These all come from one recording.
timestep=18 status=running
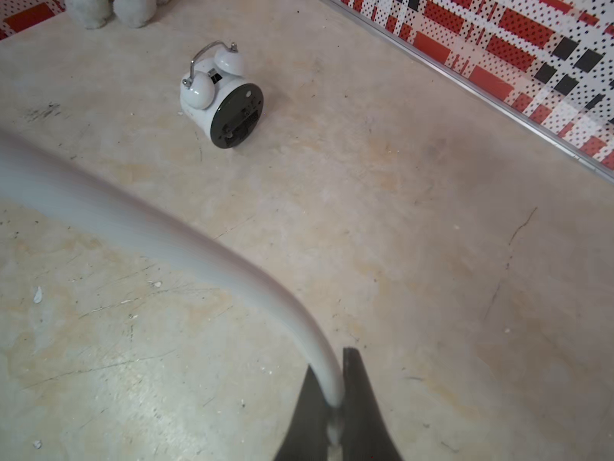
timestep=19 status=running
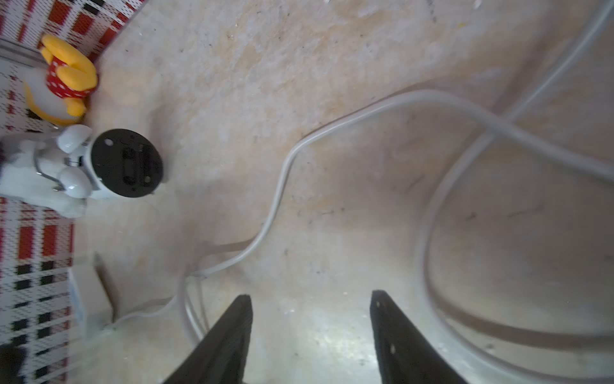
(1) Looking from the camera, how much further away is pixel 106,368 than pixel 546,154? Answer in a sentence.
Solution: Taking pixel 546,154 as the reference, pixel 106,368 is farther away by 10.0 inches.
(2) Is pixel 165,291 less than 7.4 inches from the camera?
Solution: no
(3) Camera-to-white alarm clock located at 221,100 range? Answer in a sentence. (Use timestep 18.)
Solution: The distance from the camera to the white alarm clock located at 221,100 comes out to 10.8 inches.
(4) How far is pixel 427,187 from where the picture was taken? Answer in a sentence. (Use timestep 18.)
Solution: Pixel 427,187 is at a depth of 12.2 inches.
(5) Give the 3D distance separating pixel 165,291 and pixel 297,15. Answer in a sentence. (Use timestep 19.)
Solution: The actual distance between pixel 165,291 and pixel 297,15 is close to 13.5 inches.
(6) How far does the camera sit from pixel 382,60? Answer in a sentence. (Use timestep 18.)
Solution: Pixel 382,60 has a depth from the camera of 15.6 inches.
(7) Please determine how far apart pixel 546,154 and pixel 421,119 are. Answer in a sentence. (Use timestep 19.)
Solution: Measured in 3D, the distance from pixel 546,154 to pixel 421,119 is 2.5 inches.
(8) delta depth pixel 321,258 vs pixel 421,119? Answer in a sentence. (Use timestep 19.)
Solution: The camera's distance to pixel 321,258 is greater than its distance to pixel 421,119 by 1.2 inches.
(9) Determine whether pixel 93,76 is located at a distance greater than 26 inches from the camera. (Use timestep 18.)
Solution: no
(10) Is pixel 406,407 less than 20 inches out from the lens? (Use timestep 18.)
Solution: yes
